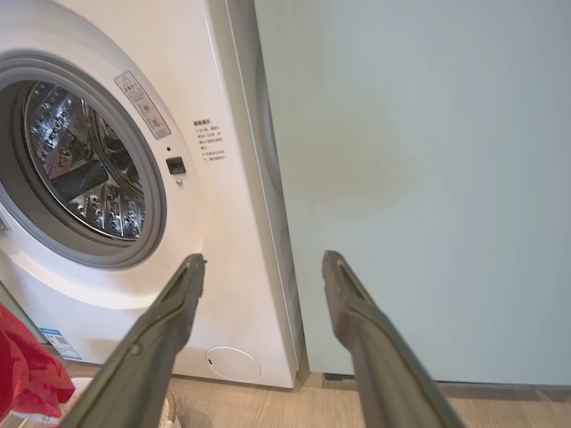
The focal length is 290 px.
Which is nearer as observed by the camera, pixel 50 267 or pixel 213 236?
pixel 213 236

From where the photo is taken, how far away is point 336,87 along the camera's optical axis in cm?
28.3

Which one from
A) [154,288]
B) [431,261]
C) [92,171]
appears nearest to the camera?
[431,261]

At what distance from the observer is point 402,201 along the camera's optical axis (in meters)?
0.332

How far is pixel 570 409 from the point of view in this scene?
1.582 ft

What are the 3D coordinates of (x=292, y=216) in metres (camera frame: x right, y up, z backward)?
(0.009, -0.004, -0.358)

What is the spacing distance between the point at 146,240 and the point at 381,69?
38.6 cm

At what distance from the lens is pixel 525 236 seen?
335 mm

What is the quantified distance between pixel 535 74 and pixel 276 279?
0.356 metres

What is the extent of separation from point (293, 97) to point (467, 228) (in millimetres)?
240

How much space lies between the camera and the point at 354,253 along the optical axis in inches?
14.73

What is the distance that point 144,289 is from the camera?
19.28 inches

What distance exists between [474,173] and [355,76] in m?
0.158

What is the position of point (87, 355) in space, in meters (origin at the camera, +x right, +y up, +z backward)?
(-0.460, -0.331, -0.625)

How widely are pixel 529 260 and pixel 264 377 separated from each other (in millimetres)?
447

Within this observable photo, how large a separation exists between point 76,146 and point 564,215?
2.731 ft

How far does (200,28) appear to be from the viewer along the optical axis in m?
0.266

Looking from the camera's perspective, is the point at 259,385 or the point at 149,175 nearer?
the point at 149,175

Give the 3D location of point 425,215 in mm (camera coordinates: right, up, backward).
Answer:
(156, -2, -337)

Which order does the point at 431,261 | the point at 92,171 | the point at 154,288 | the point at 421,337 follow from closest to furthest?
the point at 431,261 < the point at 421,337 < the point at 154,288 < the point at 92,171

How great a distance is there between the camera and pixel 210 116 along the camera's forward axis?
305mm

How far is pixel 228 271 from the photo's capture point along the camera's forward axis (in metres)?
0.414

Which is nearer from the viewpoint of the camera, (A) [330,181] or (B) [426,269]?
(A) [330,181]
